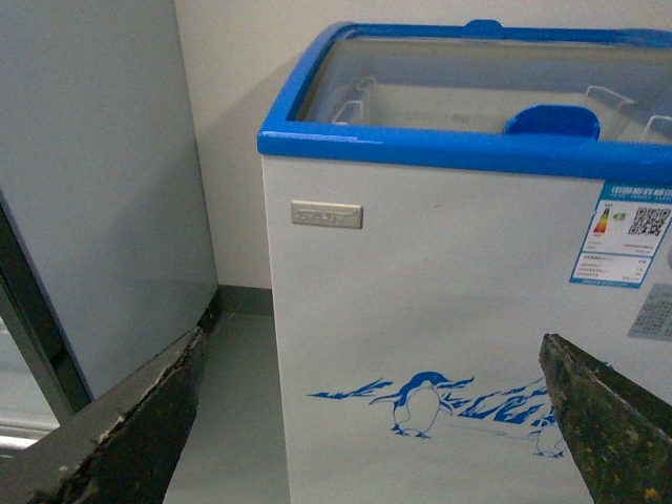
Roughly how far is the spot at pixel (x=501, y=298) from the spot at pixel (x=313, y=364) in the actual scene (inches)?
9.2 inches

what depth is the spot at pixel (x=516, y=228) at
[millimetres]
380 millimetres

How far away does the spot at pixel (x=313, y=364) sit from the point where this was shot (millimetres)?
516 millimetres

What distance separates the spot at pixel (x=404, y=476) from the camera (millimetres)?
611 millimetres

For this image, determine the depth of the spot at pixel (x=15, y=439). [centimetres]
75.0 centimetres

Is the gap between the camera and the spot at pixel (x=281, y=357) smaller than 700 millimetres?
Yes

